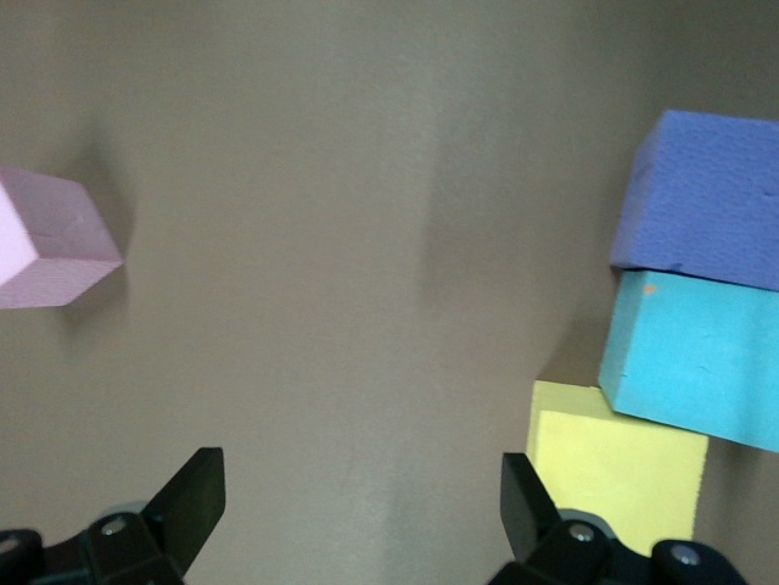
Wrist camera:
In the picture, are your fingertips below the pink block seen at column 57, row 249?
Yes.
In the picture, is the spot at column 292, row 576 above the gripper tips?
No.
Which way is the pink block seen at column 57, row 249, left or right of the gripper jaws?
Left.
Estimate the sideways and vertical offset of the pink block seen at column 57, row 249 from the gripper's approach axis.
0.186 m left, 0.081 m up.
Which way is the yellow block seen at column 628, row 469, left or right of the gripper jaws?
Right.
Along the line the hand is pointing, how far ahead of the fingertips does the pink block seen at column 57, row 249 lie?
About 0.116 m.
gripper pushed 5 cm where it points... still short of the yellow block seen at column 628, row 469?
No.
